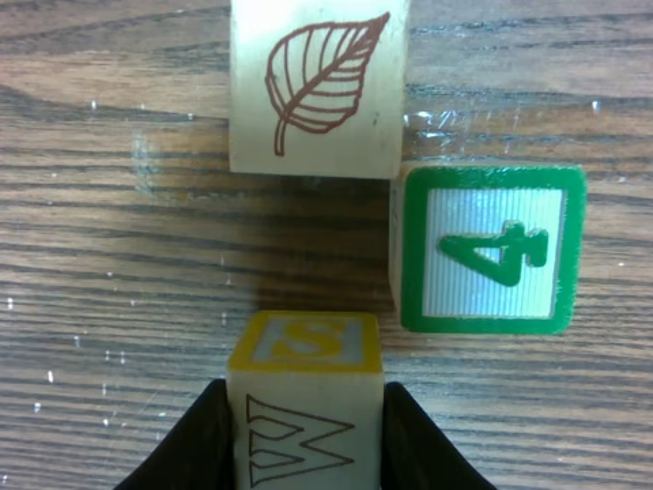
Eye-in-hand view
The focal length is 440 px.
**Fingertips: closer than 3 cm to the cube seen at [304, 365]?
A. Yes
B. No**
A

